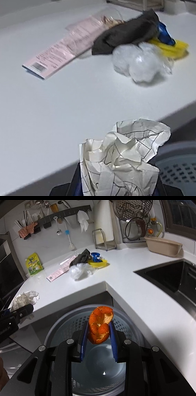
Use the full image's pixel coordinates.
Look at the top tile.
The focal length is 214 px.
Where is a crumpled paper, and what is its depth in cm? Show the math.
Location: (121, 161)
Opposite edges: (79, 166), (155, 187)
Apparent size = √((155 − 79)² + (187 − 166)²) = 79 px
Real size ≈ 3.7 cm
Depth = focal length × real size / apparent size = 214 × 3.7 / 79 = 10.0 cm
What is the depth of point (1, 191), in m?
0.17
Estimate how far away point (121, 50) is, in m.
0.29
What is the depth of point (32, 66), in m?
0.32
